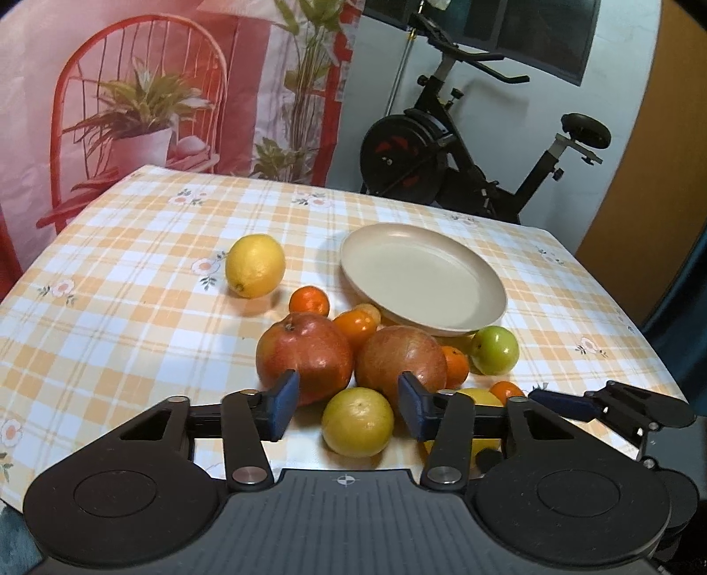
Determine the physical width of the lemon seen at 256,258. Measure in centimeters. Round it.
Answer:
5 cm
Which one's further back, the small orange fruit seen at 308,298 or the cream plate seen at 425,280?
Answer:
The cream plate
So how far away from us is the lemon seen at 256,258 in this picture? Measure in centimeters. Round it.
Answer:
28 cm
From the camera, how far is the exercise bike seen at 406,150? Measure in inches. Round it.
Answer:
54 in
